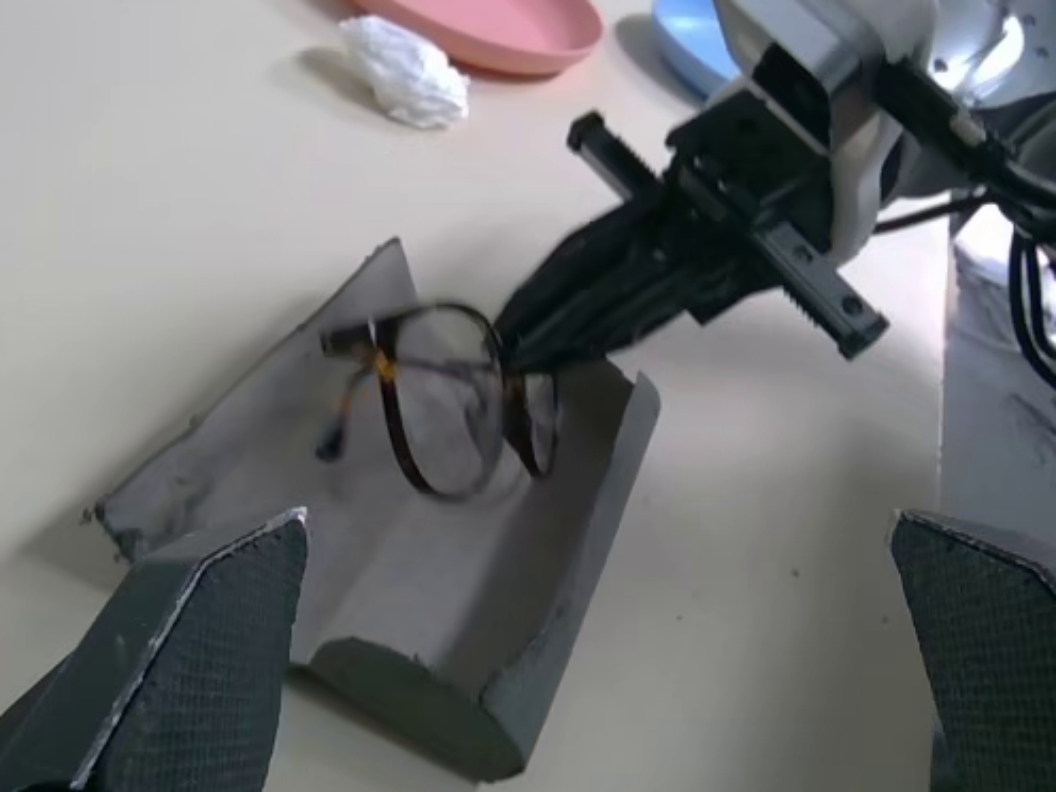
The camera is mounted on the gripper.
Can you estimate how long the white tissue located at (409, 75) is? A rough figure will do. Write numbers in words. six centimetres
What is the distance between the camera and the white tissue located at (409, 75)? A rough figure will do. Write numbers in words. forty-one centimetres
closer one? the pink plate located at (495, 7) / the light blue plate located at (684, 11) the pink plate
